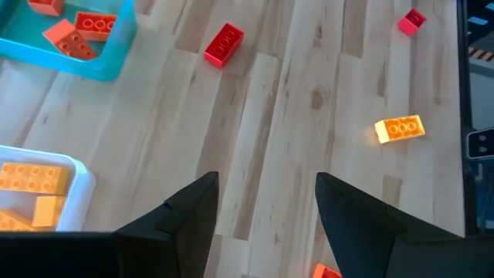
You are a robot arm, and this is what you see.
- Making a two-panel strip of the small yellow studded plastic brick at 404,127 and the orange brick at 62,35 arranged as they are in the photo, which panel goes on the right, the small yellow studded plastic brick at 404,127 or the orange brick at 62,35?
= the small yellow studded plastic brick
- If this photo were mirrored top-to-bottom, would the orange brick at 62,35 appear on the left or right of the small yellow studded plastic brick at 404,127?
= left
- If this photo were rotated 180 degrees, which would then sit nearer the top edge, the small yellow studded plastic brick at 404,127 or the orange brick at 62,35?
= the small yellow studded plastic brick
